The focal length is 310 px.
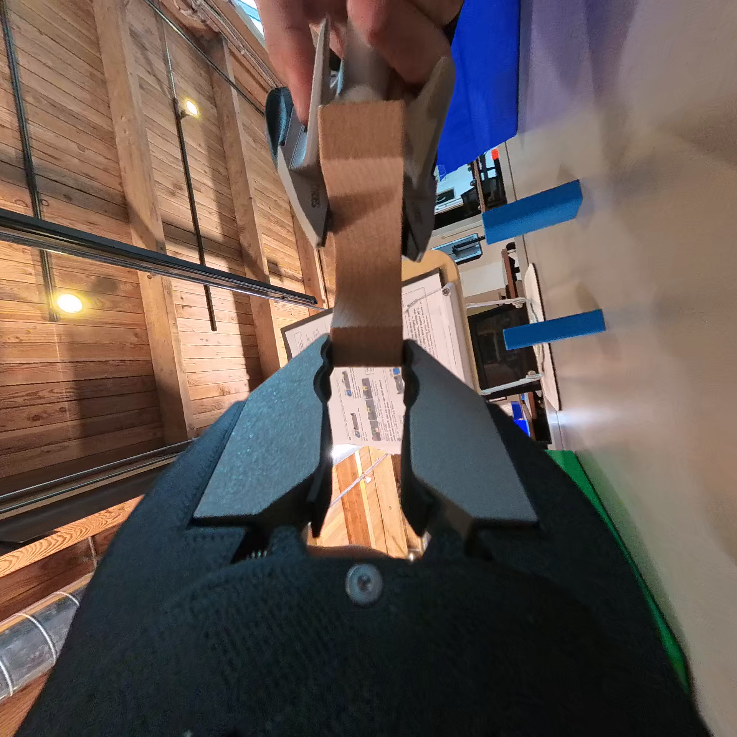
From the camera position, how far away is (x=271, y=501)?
0.215ft

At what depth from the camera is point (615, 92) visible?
0.447ft

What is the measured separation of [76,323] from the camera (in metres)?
2.181

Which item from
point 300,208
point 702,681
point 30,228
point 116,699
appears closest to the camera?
point 116,699

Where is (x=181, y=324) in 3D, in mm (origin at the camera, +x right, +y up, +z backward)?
(-1726, 409, -2853)

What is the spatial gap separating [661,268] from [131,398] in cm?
306.0

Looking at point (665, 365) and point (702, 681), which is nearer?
point (665, 365)

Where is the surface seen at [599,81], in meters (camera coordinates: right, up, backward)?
(0.111, 0.138, -0.149)

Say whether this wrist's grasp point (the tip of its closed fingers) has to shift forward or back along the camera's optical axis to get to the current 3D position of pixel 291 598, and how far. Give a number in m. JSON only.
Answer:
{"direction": "back", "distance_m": 0.105}

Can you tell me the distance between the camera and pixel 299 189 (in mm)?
129

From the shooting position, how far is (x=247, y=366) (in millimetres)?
3524

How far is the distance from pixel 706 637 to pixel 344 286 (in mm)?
235

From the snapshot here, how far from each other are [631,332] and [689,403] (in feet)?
0.180

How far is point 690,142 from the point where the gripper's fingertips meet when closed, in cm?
12.9

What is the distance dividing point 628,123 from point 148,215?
3303 mm

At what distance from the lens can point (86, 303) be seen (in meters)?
2.259

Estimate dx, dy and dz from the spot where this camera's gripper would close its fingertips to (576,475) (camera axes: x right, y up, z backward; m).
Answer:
(0.238, -0.137, -0.199)

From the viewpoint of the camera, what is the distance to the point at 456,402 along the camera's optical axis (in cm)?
9.4

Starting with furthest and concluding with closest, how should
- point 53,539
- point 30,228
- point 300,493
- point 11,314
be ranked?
point 11,314 > point 30,228 > point 53,539 > point 300,493

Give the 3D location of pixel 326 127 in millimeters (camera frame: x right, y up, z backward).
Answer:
(-14, 82, -105)

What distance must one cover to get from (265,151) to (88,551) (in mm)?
5050

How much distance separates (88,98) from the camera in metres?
2.524

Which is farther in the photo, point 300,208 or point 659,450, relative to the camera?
point 659,450

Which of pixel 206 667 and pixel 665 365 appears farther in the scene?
pixel 665 365

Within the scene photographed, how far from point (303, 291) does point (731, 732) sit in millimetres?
5051

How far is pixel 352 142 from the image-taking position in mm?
105

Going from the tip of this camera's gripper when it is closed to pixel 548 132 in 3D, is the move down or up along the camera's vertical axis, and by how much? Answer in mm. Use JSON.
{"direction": "up", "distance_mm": 179}
